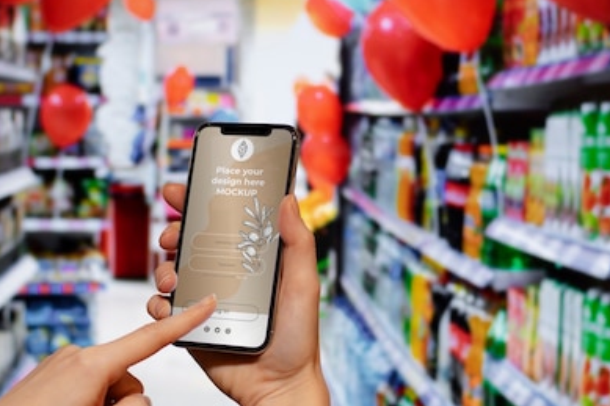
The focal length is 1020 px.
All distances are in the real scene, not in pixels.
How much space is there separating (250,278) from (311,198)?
662 centimetres

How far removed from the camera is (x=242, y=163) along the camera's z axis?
3.80 ft

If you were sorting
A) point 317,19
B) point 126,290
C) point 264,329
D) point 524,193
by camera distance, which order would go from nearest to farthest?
1. point 264,329
2. point 524,193
3. point 317,19
4. point 126,290

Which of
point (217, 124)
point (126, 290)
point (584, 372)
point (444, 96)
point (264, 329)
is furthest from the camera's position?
point (126, 290)

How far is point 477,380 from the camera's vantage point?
3.12 meters

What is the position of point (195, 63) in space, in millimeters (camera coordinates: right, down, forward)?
(-1399, -1776, 13133)

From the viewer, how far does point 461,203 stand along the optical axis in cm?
336

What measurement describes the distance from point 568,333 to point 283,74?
1114cm

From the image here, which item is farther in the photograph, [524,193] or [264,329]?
[524,193]

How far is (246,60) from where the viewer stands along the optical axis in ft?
44.2

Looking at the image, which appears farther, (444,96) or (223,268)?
(444,96)

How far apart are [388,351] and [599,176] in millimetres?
2037

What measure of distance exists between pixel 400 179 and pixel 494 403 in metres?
1.49

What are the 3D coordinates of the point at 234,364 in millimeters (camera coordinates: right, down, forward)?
(-73, 166, 1047)

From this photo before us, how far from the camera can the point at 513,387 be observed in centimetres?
274

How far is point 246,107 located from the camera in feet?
43.9

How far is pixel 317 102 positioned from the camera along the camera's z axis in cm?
612

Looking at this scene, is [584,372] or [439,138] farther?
[439,138]

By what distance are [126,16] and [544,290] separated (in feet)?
35.8

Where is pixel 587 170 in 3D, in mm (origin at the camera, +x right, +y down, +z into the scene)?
(658, -76, 2395)

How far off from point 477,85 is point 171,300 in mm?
2241

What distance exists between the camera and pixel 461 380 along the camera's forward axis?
3.31m

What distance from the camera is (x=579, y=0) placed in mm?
2162
